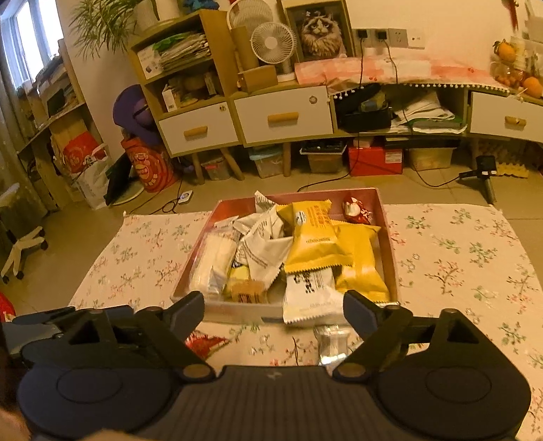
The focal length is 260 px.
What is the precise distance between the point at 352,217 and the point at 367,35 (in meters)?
1.011

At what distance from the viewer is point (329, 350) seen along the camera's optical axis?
0.742 ft

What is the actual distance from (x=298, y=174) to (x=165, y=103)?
692 mm

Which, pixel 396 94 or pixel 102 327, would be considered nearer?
pixel 102 327

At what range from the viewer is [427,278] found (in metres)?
0.275

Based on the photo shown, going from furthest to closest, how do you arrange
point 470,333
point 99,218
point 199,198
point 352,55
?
point 99,218, point 199,198, point 352,55, point 470,333

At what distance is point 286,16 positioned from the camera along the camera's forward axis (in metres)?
0.873

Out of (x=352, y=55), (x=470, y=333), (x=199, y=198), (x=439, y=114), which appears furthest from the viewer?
(x=199, y=198)

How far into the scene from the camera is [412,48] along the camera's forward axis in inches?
33.90

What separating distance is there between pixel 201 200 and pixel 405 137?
927 mm

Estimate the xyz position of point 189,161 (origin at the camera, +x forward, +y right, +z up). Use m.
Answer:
(1.230, -0.401, 0.292)

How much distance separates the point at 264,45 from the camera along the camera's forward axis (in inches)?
35.31

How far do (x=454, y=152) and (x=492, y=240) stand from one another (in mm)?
975

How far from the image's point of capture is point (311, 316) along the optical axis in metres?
0.228

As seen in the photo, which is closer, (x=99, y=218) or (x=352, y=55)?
(x=352, y=55)

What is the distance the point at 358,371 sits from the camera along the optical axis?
5.4cm

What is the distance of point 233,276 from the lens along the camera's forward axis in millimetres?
311

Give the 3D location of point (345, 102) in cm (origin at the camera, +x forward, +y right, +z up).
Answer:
(86.7, 26.9, 43.4)

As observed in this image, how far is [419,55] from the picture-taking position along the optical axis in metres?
0.835

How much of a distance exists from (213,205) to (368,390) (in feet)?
3.704

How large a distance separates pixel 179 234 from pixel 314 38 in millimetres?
1013

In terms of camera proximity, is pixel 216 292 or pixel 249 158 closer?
pixel 216 292

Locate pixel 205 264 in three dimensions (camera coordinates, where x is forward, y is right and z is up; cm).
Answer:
(28.9, -7.5, -5.0)
